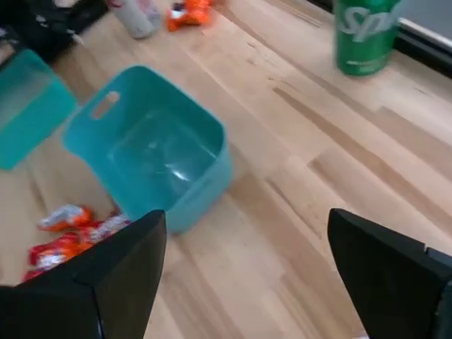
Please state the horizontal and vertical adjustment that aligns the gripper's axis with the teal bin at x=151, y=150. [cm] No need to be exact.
11 left, 7 down
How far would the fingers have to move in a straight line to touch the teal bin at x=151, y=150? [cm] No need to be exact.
34
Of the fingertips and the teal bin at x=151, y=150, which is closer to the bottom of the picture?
the fingertips
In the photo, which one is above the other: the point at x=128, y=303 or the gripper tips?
the gripper tips
